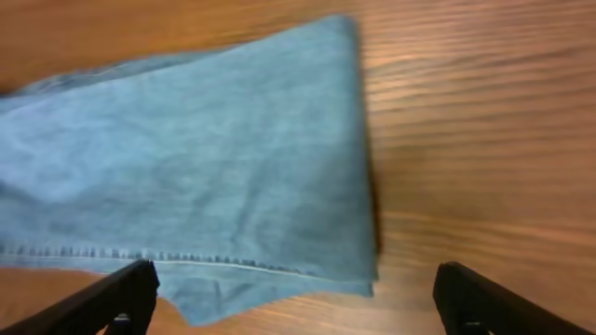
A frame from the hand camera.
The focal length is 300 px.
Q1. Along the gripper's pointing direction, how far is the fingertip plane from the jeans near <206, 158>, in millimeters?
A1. It's 173 millimeters.

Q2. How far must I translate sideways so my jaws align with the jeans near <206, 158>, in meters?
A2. Roughly 0.080 meters to the left for the jeans near <206, 158>.

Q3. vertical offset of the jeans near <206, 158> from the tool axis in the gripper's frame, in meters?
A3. For the arm to point straight at the jeans near <206, 158>, its up/down shift in gripper coordinates is 0.034 meters down.

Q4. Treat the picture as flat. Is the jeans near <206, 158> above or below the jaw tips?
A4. The jeans near <206, 158> appears above the jaw tips in the picture.

